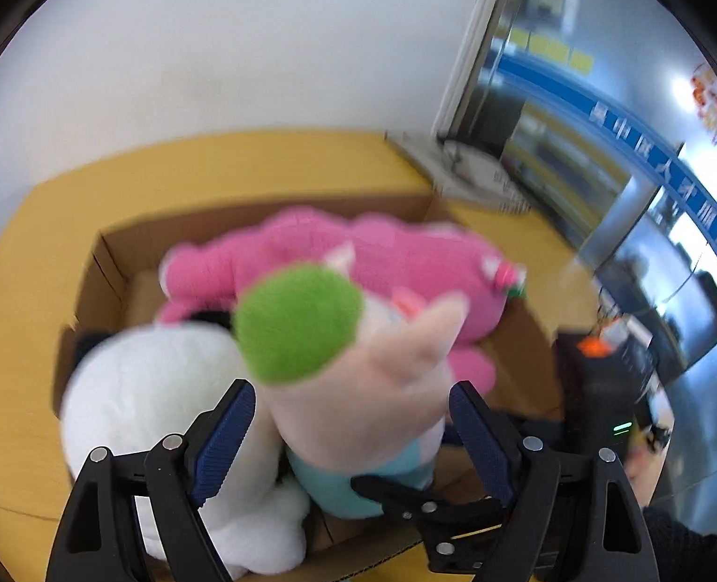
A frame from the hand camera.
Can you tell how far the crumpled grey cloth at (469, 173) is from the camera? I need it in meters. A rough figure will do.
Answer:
About 0.60 m from the camera.
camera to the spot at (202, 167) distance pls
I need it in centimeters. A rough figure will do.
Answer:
Roughly 49 cm from the viewpoint.
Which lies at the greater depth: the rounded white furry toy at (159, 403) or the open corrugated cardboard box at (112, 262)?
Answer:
The open corrugated cardboard box is further.
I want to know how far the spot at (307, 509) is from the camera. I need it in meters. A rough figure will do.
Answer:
0.16 m from the camera.
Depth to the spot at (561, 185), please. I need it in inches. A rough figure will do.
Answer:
26 in, roughly.
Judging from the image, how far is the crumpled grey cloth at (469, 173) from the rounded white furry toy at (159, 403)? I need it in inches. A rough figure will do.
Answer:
27 in
